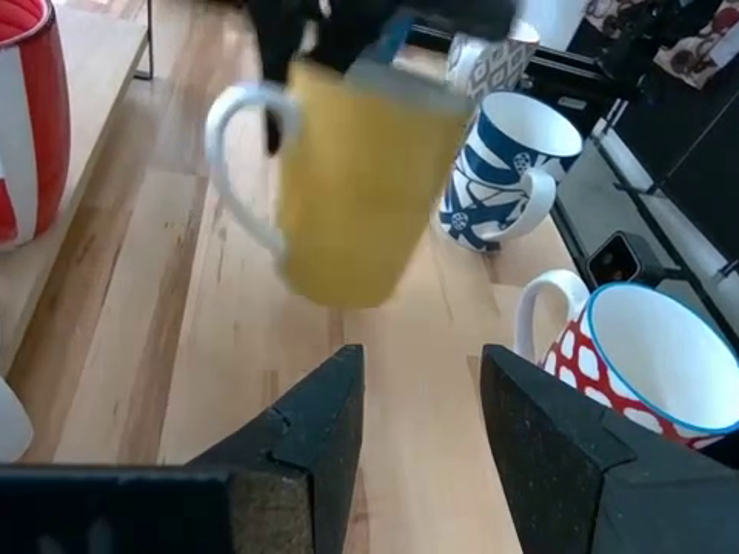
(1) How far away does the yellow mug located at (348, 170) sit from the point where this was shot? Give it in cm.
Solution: I'd say 22.6 cm.
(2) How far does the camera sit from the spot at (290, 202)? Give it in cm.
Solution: Its depth is about 25.4 cm.
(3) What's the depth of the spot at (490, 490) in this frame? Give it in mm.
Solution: I'd say 274 mm.
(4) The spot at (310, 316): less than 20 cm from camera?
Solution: no
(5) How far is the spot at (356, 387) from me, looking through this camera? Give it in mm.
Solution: About 86 mm.
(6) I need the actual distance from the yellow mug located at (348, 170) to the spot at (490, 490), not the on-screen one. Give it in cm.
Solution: It's about 19.0 cm.
